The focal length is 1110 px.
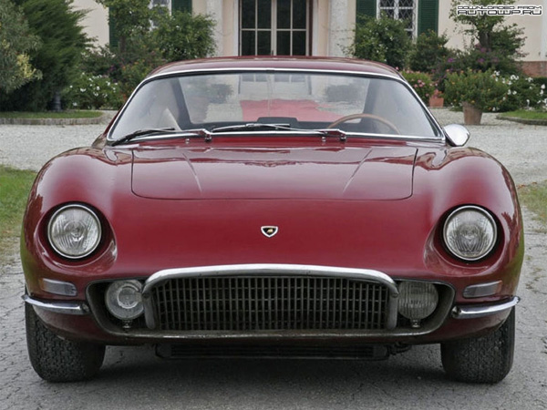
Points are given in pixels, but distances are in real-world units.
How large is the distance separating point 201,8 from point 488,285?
2795cm

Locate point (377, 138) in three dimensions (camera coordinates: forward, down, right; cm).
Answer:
(481, -29, 45)

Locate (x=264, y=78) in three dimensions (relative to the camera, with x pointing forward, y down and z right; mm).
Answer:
(5297, -603, -41)

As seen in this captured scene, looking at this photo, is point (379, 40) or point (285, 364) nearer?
point (285, 364)

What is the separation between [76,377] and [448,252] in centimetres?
147

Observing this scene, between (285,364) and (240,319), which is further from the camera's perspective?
(285,364)

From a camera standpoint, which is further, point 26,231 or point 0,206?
point 0,206

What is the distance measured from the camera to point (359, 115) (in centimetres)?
512

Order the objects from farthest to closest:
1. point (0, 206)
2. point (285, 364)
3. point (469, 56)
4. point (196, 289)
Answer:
point (469, 56)
point (0, 206)
point (285, 364)
point (196, 289)

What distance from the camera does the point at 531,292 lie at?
621cm

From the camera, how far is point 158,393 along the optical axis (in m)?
4.06

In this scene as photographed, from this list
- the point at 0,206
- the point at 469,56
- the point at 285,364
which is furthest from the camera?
the point at 469,56

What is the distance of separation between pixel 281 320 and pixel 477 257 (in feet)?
2.33

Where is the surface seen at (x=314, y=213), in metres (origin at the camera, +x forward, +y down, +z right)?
(3.86, 0.03, 0.14)

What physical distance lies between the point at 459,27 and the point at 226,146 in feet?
87.9

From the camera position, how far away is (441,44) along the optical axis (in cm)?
2905

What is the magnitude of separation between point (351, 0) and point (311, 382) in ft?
91.0

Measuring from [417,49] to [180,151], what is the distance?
2502cm

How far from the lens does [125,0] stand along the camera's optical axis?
26.0 meters

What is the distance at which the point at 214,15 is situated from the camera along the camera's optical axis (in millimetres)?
30125

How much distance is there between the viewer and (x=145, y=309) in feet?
12.3

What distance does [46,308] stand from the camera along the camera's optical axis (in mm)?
3891

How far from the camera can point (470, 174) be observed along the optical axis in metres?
4.08
